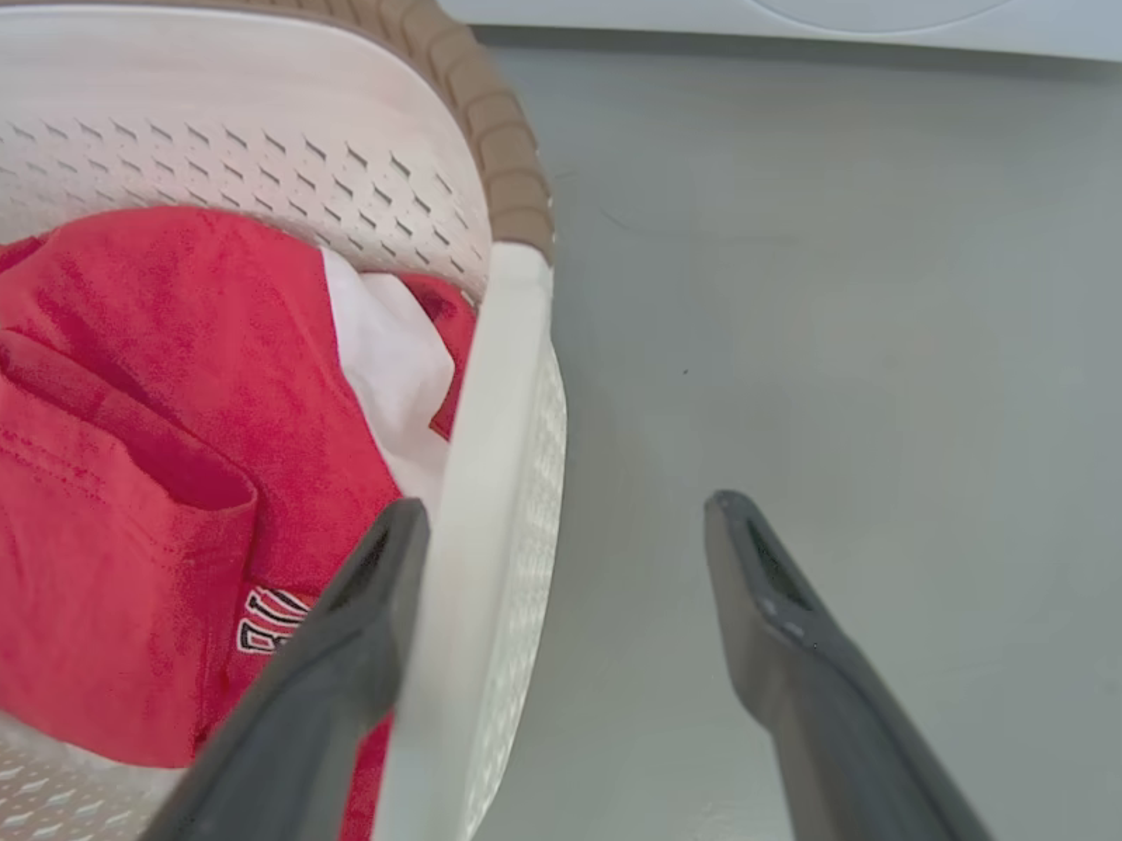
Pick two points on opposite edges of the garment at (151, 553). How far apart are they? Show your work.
Physical size ≈ 16.0 cm
Opposite edges: (96, 752), (246, 219)
Size in pixels = √((246 - 96)² + (752 - 219)²) = 554 px
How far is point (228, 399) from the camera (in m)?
0.198
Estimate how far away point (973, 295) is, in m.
0.241
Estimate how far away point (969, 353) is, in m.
0.238
